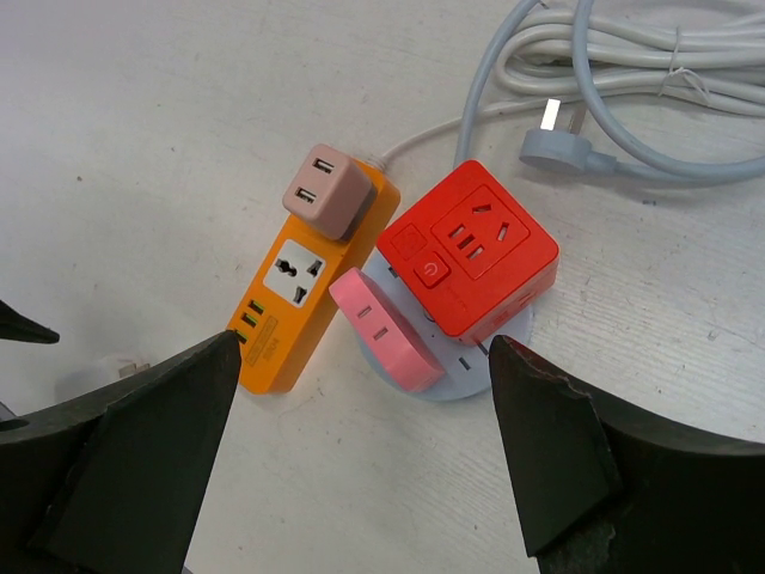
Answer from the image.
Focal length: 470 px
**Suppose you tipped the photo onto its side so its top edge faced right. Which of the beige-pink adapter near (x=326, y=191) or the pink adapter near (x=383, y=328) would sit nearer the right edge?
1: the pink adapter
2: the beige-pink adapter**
2: the beige-pink adapter

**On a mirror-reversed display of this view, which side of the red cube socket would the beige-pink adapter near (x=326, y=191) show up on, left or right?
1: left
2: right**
2: right

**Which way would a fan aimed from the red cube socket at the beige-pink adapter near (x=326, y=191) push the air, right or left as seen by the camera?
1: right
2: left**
2: left

